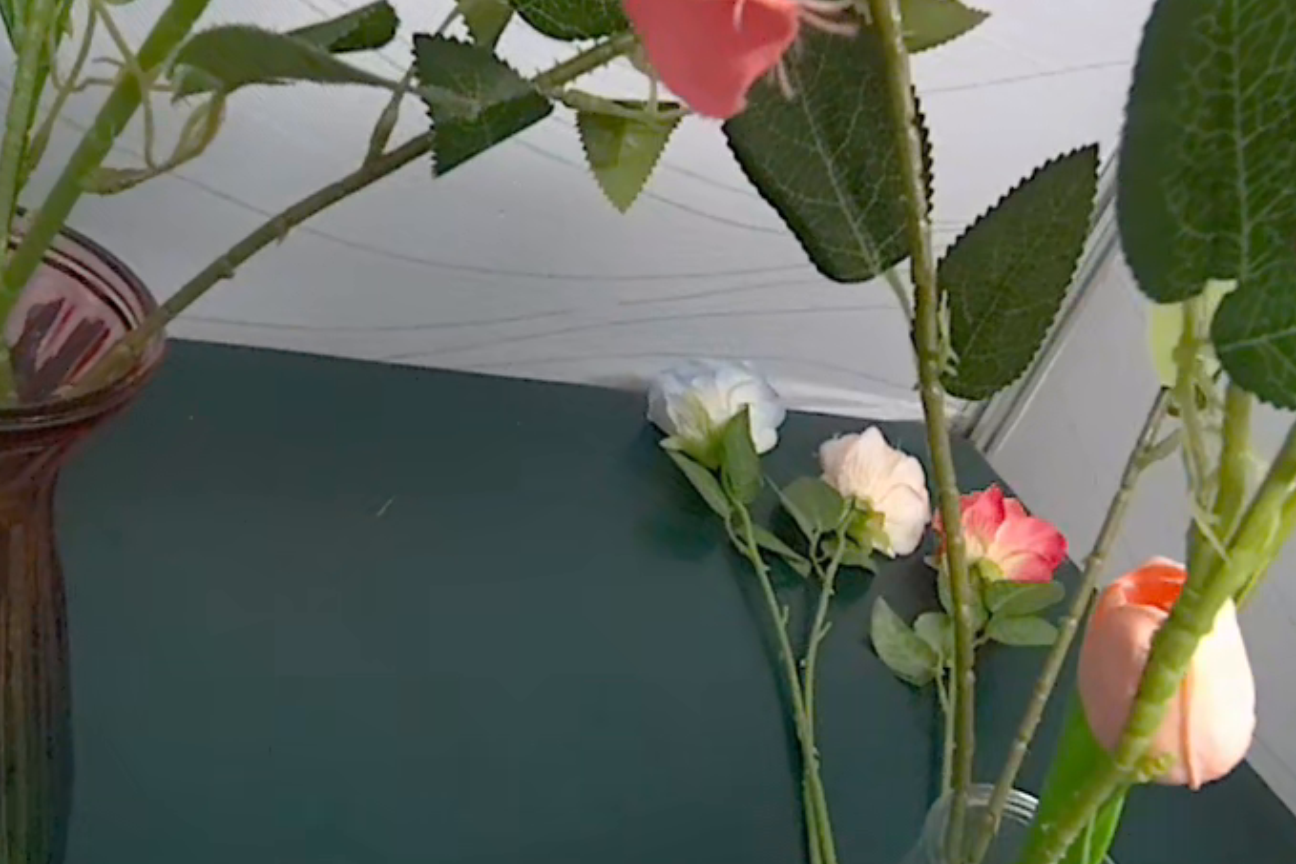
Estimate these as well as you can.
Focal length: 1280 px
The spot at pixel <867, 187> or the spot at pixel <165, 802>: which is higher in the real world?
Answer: The spot at pixel <867, 187> is higher.
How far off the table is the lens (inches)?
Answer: It's 16.0 inches up.
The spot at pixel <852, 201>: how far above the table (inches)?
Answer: It's 12.8 inches up.
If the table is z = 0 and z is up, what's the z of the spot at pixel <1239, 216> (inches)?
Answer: Its height is 14.6 inches.
